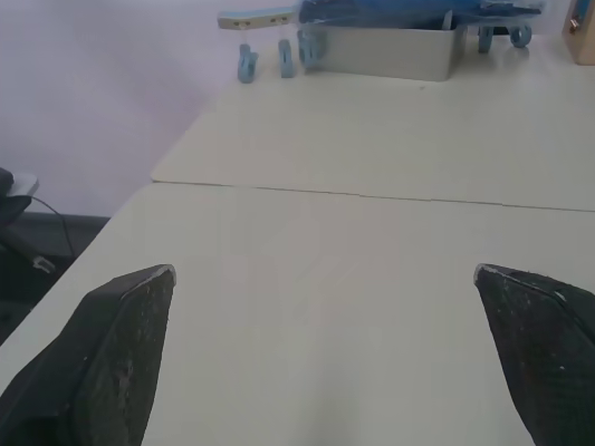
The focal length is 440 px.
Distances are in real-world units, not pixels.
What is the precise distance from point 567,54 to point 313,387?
583 mm

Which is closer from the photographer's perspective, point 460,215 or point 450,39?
point 460,215

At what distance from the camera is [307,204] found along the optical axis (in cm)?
35.3

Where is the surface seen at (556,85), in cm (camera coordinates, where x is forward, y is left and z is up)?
(51.1, -29.8, 15.9)

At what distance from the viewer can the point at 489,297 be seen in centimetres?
9.7

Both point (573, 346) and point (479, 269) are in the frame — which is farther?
point (479, 269)

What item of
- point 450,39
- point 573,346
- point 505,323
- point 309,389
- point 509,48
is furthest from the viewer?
point 509,48

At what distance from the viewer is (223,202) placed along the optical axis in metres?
0.37

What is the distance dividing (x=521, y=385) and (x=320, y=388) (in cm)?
14.9

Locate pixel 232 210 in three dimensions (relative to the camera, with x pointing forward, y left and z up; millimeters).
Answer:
(357, 52, 10)

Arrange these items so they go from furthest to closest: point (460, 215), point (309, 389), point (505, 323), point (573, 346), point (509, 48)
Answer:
point (509, 48)
point (460, 215)
point (309, 389)
point (505, 323)
point (573, 346)

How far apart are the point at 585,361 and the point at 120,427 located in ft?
0.24

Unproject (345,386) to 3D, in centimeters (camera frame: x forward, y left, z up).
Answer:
(21.8, -2.4, -8.2)

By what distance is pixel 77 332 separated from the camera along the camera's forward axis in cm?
6.5

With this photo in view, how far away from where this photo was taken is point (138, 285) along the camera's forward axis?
3.13 inches

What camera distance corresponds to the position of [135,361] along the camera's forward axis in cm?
7.4

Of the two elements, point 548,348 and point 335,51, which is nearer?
point 548,348

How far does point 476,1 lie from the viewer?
0.46 meters

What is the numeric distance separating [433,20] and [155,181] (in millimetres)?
345

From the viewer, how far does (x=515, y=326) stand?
86 mm

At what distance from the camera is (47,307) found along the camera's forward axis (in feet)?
0.93

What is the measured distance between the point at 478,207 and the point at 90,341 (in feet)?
1.06

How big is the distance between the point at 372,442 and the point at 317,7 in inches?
18.09
